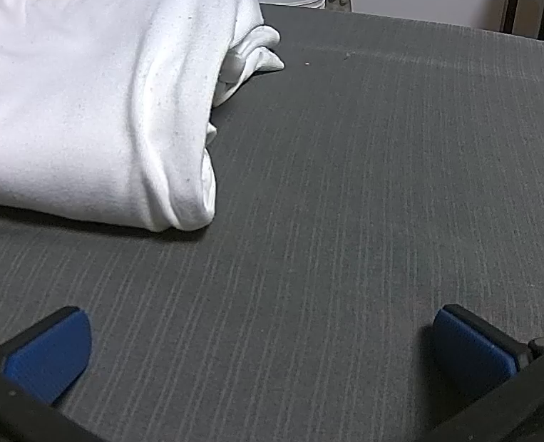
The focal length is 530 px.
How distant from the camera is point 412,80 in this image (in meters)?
0.247

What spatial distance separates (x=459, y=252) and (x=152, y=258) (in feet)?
0.311

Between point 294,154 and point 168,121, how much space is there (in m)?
0.065

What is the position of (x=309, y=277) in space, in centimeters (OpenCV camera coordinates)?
(1.1, 1.6, 15.2)

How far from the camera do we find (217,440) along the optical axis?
112 millimetres

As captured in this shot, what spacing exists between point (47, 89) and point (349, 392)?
0.463 ft

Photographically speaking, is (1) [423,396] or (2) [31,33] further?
(2) [31,33]

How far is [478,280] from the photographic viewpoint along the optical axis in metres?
0.149

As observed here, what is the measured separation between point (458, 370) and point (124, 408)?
78 millimetres

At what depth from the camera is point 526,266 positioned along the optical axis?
0.501 feet

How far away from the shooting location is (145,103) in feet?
0.484

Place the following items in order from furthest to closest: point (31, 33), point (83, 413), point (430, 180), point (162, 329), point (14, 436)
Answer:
point (31, 33) > point (430, 180) > point (162, 329) > point (83, 413) > point (14, 436)

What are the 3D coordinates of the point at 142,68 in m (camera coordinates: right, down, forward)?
(-0.039, -0.046, 0.152)

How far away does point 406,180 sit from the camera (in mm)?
187

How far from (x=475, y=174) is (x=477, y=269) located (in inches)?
2.02

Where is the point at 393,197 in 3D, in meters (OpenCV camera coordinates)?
(0.042, -0.008, 0.180)

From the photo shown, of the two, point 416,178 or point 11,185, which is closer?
point 11,185

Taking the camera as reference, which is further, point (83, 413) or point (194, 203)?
point (194, 203)

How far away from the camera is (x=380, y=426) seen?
11.5cm

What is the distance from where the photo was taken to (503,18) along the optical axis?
1250 millimetres

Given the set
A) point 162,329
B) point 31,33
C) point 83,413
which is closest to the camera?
point 83,413

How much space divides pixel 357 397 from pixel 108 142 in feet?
0.318

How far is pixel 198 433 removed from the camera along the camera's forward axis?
114mm
